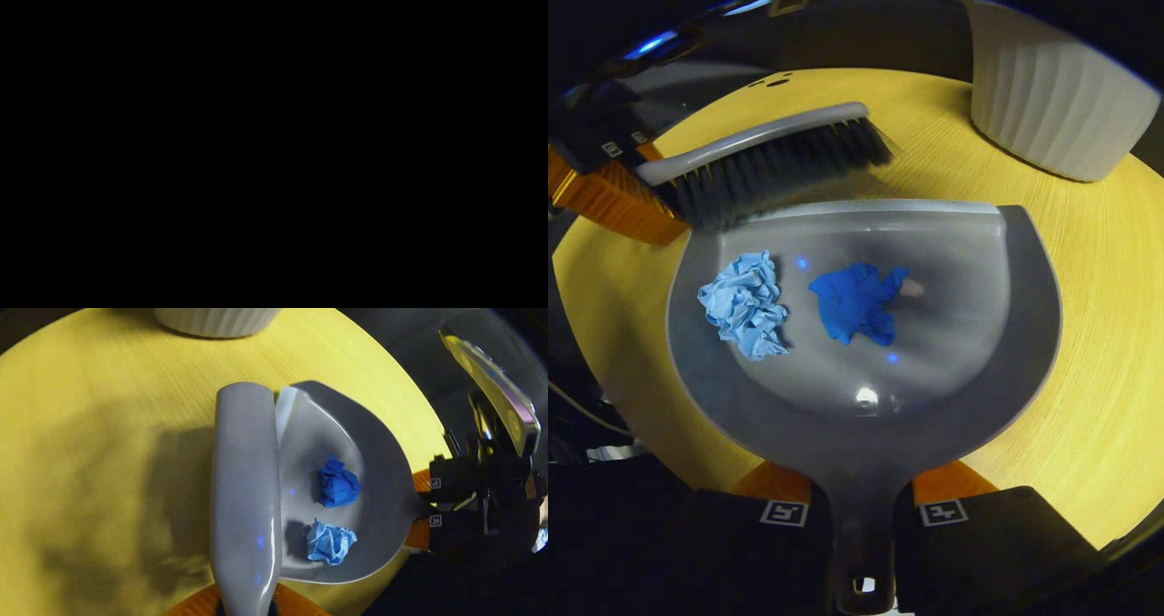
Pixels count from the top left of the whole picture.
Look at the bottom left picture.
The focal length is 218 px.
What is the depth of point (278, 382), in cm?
22.8
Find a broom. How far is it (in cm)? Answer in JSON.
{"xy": [245, 496], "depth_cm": 10.1}
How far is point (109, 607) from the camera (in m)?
0.154
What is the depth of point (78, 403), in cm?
16.4
